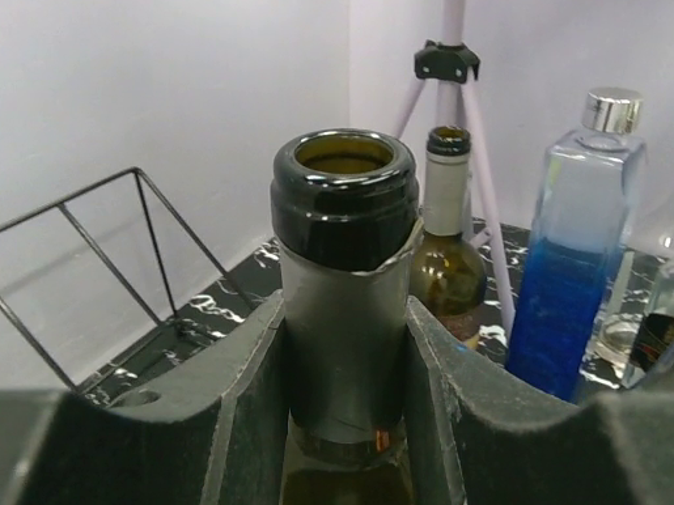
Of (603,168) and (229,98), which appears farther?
(229,98)

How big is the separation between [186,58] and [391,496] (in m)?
0.565

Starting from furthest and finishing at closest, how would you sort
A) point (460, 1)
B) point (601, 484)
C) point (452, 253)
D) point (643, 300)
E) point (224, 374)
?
point (643, 300), point (460, 1), point (452, 253), point (224, 374), point (601, 484)

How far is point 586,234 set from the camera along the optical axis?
1.143 ft

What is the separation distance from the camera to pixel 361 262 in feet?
0.306

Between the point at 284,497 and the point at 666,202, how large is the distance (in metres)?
0.479

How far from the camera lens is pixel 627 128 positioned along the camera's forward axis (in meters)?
0.320

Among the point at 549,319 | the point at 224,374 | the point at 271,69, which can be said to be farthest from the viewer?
the point at 271,69

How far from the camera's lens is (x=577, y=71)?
2.167 feet

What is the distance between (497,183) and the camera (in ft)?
2.618

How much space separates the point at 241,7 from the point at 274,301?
23.44 inches

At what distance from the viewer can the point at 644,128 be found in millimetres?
652

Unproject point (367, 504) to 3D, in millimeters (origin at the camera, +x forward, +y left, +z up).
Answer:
(123, -7, -60)

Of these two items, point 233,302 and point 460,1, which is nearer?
point 460,1

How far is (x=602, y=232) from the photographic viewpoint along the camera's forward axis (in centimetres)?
34.1

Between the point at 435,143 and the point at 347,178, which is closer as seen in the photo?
the point at 347,178

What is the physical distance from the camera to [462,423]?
0.065 m

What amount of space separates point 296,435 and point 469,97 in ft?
1.344

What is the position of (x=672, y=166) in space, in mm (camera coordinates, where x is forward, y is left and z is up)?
(656, -444, 113)

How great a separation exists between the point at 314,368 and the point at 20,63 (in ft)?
1.497

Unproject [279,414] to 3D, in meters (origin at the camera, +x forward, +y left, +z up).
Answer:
(0.122, 0.013, -0.038)

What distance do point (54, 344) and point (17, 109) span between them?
0.231 meters

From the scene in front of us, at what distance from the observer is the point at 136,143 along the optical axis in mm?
553
